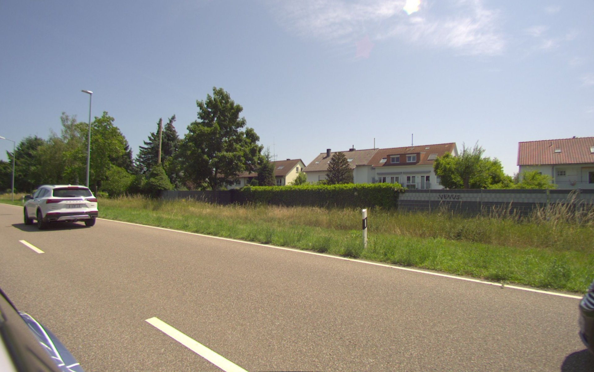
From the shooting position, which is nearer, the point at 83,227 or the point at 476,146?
the point at 83,227

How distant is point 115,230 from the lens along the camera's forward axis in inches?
501

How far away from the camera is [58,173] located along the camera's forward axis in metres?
47.6

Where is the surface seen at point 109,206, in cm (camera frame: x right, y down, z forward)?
(-710, 82, 1199)

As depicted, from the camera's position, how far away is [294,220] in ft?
45.6

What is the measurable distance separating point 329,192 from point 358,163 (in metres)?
32.8

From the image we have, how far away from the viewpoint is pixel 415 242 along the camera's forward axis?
30.0ft

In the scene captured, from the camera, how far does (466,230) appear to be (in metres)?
9.21

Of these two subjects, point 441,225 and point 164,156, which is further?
point 164,156

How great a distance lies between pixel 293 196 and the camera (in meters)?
23.7

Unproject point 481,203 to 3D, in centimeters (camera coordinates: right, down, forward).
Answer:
(952, 91, 1557)

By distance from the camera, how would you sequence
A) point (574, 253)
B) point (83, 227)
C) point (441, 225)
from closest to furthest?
point (574, 253) < point (441, 225) < point (83, 227)

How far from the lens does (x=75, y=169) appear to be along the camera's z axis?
42.9m

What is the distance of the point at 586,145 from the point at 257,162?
3963 cm

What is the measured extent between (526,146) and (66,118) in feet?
218

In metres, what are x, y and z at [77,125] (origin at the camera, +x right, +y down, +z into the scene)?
(-33.53, -8.97, 48.21)

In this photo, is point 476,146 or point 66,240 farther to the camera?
point 476,146

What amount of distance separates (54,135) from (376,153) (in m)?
51.9

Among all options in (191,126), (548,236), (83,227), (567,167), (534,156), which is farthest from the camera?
(534,156)

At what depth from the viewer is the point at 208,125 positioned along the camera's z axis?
2642cm

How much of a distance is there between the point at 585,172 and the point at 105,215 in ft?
155

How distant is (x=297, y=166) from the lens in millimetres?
65914

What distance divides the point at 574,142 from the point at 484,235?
42.3 metres
